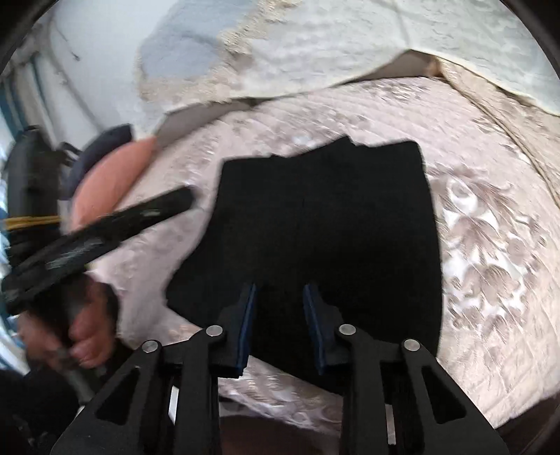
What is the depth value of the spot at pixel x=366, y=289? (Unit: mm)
approximately 126 millimeters
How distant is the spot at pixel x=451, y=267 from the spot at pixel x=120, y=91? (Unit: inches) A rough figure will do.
approximately 49 inches
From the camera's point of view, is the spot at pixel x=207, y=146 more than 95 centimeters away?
nope
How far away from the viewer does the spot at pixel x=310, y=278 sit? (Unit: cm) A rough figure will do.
approximately 15 centimeters
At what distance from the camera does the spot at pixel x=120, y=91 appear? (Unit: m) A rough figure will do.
approximately 0.64 meters
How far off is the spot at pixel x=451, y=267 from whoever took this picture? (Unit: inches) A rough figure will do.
approximately 4 inches
